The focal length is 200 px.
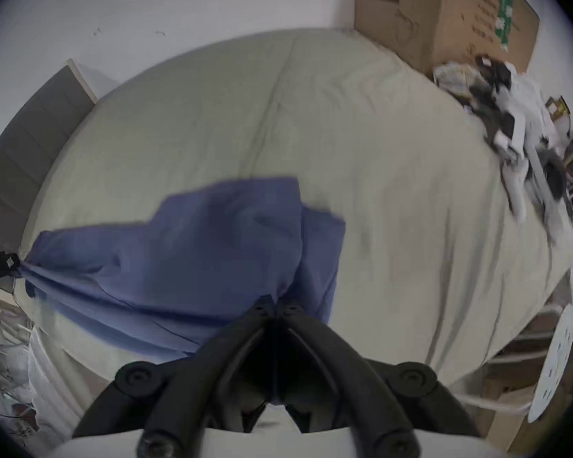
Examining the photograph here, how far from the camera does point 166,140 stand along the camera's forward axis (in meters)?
0.281

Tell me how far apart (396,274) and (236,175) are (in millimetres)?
208

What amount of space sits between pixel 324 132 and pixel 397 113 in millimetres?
148

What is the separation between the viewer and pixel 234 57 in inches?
16.96

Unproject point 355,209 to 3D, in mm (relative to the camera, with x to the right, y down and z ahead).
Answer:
(73, -20, 200)

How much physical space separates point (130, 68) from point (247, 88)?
968 millimetres

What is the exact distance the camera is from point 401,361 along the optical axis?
0.136m

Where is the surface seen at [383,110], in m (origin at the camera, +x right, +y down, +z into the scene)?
(0.165, -0.195, 0.267)

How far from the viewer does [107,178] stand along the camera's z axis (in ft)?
0.876

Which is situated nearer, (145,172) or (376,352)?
(376,352)

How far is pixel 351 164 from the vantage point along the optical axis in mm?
224

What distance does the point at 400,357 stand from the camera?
13.8cm

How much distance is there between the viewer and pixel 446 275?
161mm

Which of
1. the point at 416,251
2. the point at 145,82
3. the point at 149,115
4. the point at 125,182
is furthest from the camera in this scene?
the point at 145,82

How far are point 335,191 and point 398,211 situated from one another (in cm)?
7.5

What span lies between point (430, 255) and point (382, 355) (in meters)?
0.111

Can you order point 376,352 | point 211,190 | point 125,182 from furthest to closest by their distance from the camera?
point 125,182
point 211,190
point 376,352

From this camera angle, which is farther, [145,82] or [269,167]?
[145,82]

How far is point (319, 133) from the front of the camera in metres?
0.249

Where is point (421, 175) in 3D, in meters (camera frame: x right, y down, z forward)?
(0.174, -0.065, 0.211)

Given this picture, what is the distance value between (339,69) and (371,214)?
370 millimetres

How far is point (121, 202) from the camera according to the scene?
23.6 centimetres
